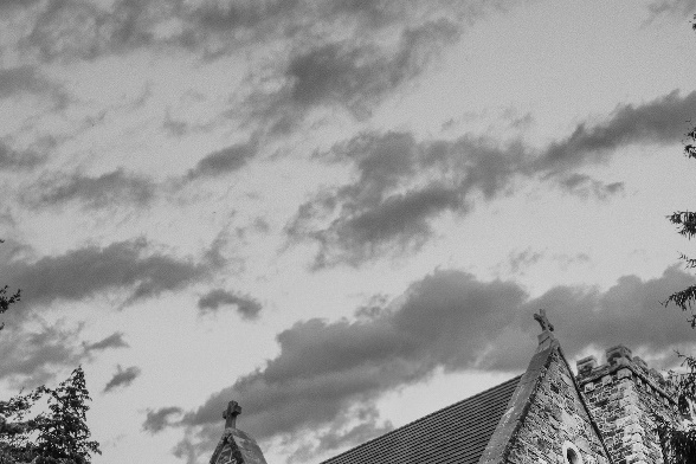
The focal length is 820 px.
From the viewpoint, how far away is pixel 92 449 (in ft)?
103

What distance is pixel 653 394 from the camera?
26038mm

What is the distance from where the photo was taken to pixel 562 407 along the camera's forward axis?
1712 centimetres

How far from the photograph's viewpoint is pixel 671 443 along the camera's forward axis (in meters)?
11.0

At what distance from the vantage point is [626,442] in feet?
78.0

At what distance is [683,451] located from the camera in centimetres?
1084

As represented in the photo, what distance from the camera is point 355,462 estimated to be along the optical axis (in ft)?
67.3
